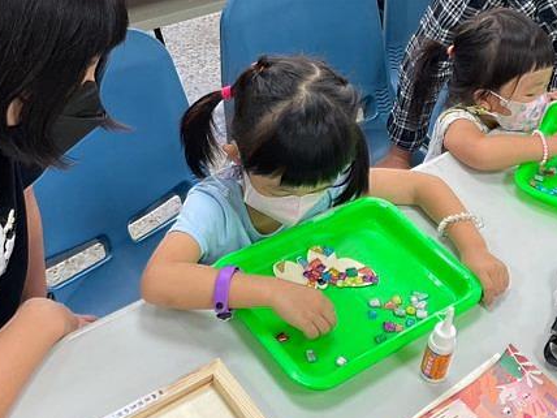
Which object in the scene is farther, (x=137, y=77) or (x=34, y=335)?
(x=137, y=77)

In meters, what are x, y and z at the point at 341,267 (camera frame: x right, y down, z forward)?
(0.09, 0.08, 1.02)

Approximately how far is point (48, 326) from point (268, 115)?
39 centimetres

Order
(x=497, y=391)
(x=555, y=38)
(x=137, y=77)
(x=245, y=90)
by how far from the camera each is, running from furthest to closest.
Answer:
1. (x=555, y=38)
2. (x=137, y=77)
3. (x=245, y=90)
4. (x=497, y=391)

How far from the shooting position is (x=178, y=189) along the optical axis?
4.87 feet

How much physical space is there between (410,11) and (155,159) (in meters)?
0.92

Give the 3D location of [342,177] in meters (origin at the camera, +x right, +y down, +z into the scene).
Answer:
(0.10, -0.05, 1.09)

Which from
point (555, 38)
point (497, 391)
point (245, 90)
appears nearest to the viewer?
point (497, 391)

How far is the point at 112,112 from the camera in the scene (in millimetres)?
1321

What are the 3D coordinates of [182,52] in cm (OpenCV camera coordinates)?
(-40, -66, 303)

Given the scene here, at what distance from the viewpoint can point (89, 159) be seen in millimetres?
1302

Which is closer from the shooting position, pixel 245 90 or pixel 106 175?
pixel 245 90

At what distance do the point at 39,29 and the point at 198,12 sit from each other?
4.55 feet

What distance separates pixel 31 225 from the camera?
1.14 meters

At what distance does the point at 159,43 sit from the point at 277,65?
38cm

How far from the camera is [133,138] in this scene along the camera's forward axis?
1.36 meters

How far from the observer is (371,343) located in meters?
0.91

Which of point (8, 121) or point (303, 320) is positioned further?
point (303, 320)

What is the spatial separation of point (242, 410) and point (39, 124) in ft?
1.25

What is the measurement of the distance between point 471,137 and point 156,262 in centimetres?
59

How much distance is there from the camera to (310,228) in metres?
1.06

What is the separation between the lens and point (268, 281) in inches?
35.9

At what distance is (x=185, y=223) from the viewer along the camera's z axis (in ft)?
3.34
